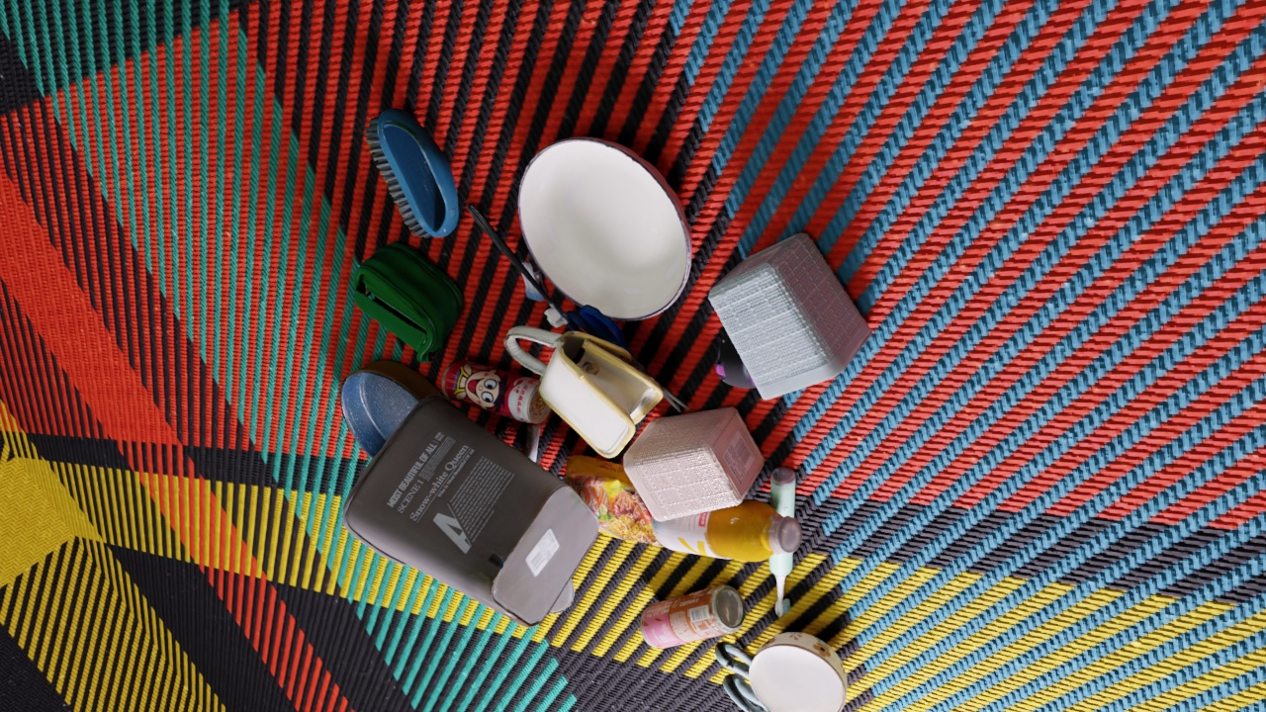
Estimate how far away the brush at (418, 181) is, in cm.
96.5
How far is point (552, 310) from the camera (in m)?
0.95
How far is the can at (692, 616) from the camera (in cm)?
114.2
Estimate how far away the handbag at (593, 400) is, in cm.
97.2
